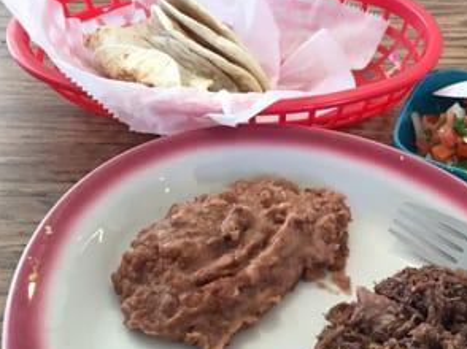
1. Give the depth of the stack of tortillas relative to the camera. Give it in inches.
24.4
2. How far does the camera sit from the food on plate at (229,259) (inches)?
22.1
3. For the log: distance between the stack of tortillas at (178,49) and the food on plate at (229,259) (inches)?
5.1
